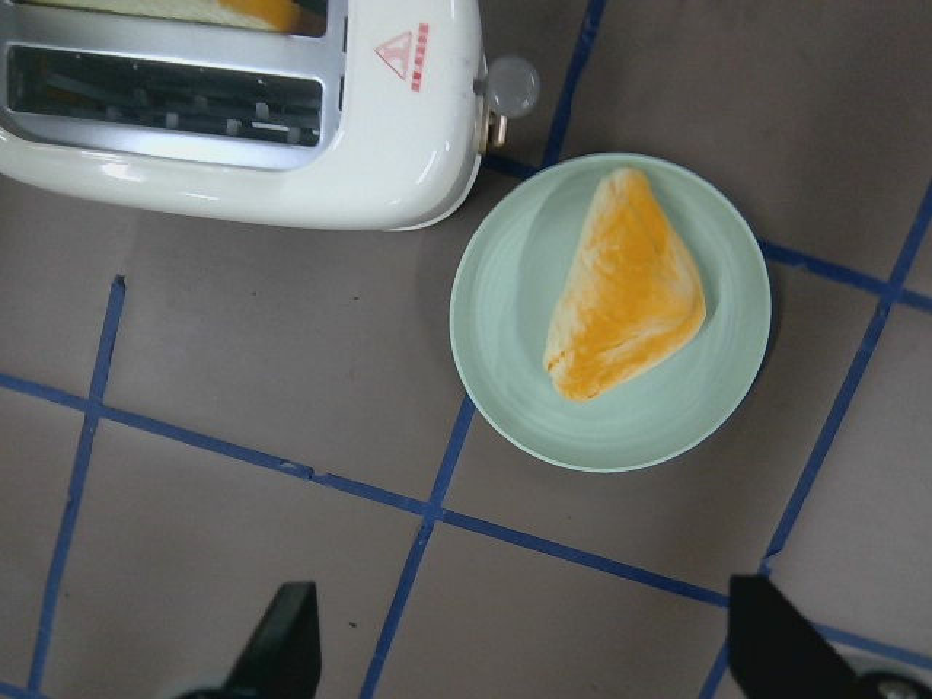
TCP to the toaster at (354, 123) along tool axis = 13 centimeters
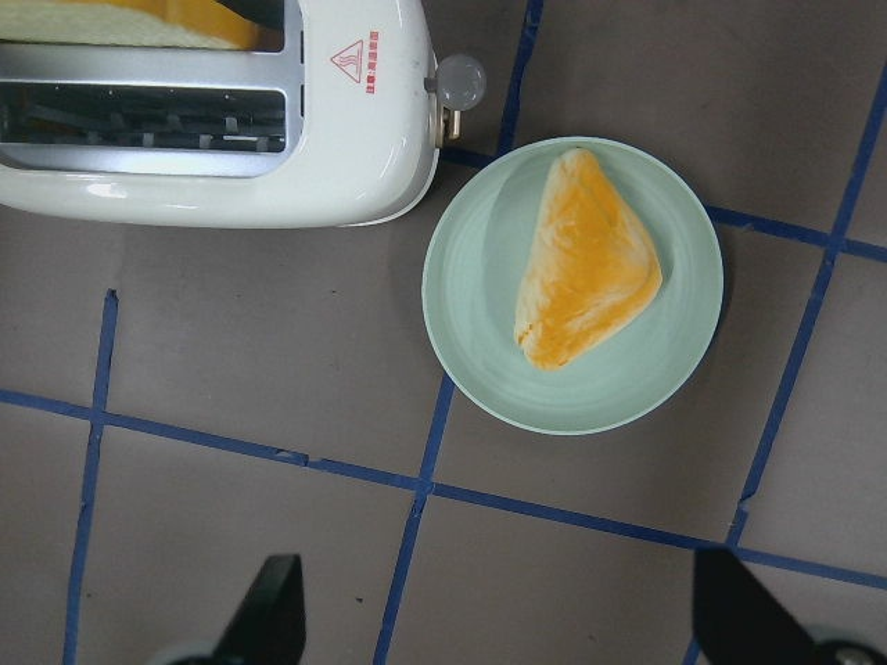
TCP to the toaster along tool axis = 13 centimeters
